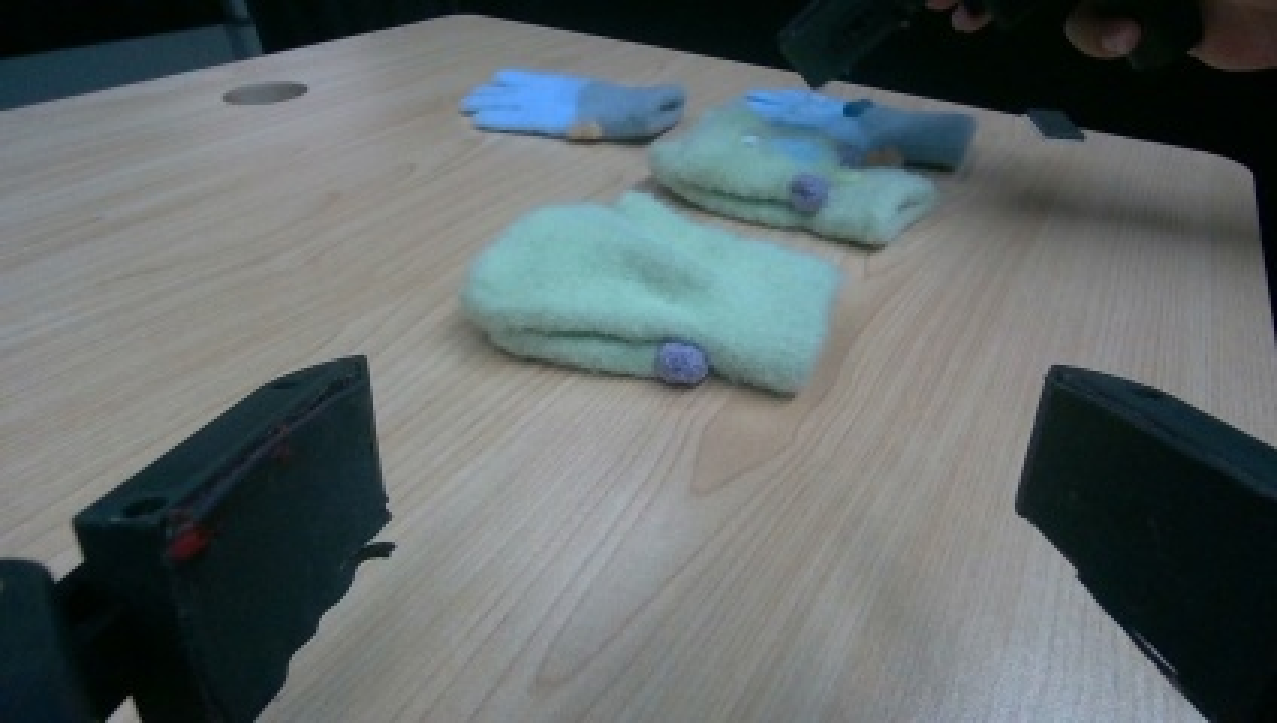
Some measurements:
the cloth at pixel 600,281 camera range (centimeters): 20.1
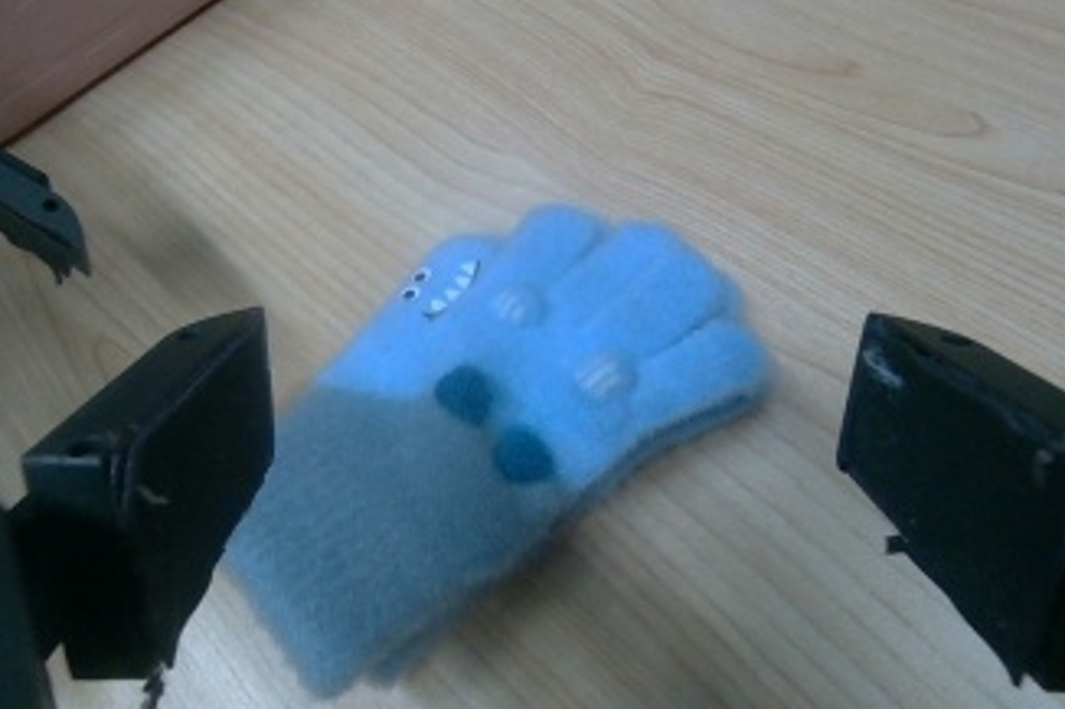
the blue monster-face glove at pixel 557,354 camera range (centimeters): 17.3
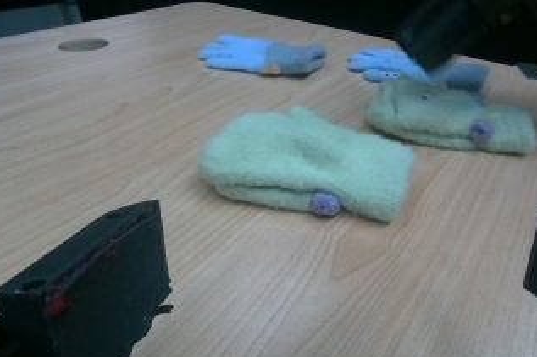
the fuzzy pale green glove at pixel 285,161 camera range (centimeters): 19.5
